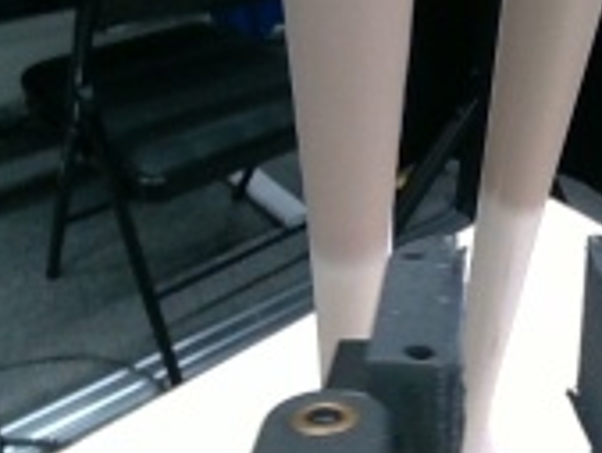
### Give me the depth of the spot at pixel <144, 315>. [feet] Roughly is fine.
5 ft

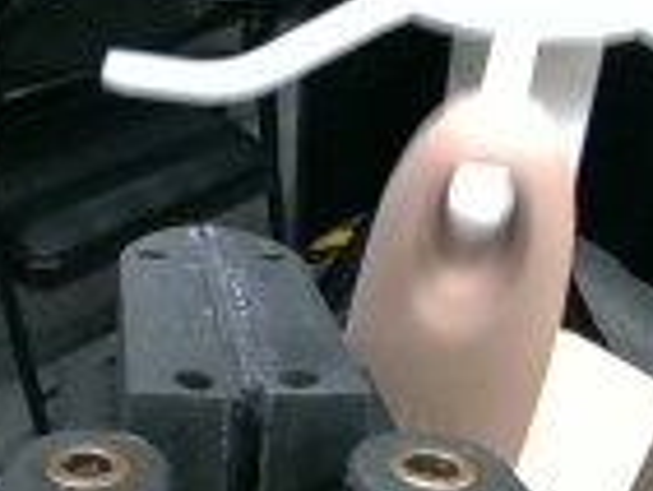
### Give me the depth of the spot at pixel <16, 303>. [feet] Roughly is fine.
4 ft

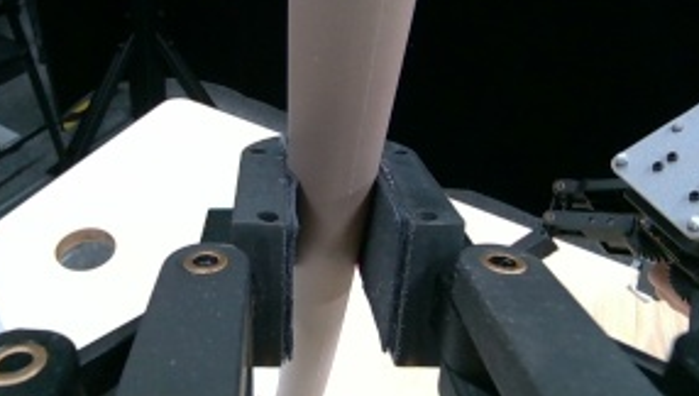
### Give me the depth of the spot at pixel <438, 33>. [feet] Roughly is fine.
4 ft

